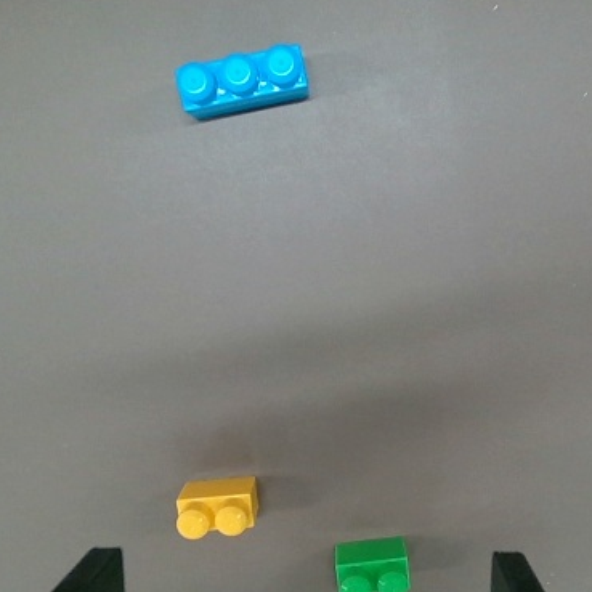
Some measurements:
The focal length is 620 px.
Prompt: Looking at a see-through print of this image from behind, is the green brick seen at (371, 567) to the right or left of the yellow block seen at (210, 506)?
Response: left

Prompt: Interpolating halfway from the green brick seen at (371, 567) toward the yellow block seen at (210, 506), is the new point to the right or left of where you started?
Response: left

